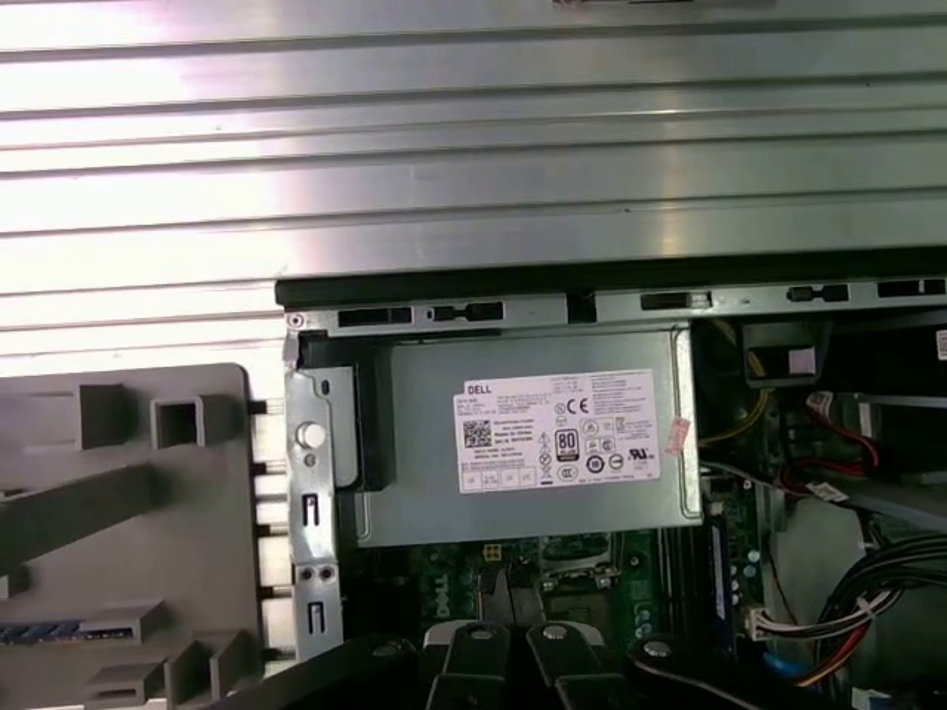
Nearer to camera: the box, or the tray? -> The box
